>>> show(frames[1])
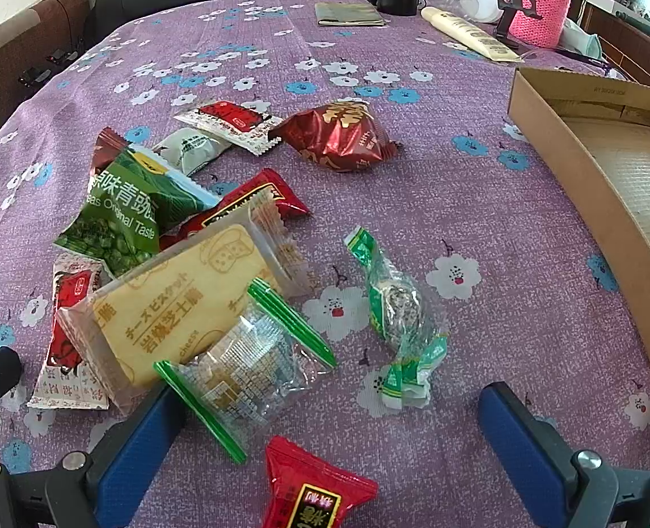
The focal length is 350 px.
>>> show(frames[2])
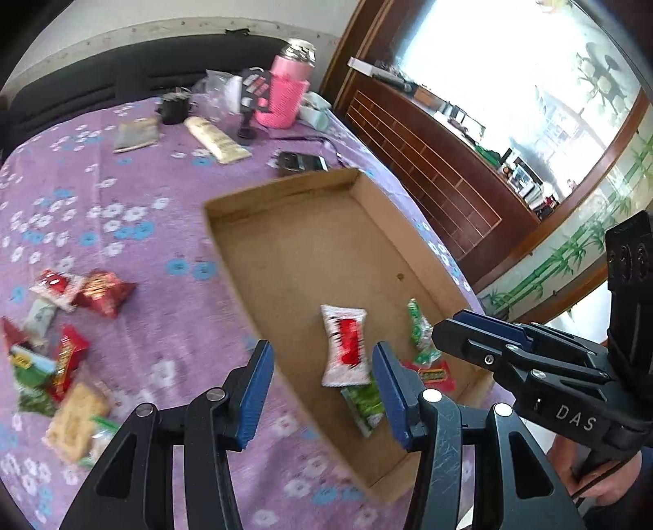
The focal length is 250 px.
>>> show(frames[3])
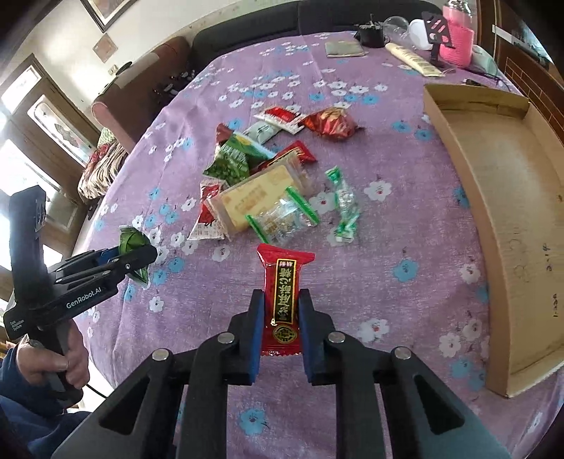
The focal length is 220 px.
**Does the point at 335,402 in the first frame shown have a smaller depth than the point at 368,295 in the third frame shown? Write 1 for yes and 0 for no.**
1

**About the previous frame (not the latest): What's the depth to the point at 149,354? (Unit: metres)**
0.167 metres

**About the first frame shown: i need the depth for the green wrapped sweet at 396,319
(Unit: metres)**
0.111 metres

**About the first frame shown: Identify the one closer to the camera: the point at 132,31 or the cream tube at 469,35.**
The cream tube at 469,35

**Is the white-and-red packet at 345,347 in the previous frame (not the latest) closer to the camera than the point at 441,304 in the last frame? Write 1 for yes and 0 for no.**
0

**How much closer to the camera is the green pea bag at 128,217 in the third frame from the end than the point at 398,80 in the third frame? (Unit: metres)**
0.123 metres

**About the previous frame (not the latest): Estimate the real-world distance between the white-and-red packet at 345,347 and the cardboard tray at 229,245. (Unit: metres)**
0.145 metres

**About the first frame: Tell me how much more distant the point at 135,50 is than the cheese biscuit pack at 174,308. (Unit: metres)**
0.241 metres

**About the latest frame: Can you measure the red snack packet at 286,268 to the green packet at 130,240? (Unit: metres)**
0.167 metres

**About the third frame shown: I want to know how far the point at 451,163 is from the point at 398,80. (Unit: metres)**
0.190 metres

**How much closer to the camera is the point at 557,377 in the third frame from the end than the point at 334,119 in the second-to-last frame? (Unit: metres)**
0.411 metres

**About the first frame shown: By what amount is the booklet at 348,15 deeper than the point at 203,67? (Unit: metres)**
0.091 metres

